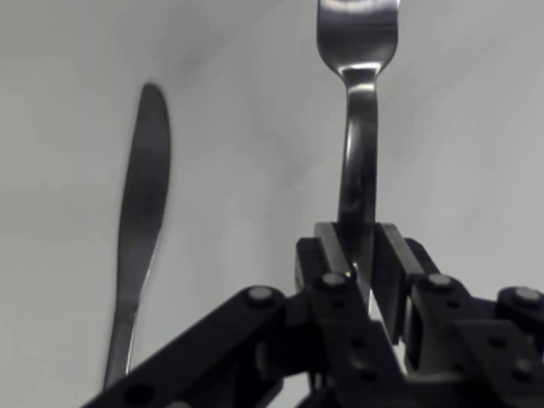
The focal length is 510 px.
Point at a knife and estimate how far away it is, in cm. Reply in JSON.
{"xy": [144, 204], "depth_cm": 20.8}
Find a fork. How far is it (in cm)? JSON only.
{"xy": [359, 39], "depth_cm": 16.4}
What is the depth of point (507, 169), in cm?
21.2
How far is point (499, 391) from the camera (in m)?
0.08
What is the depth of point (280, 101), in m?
0.20
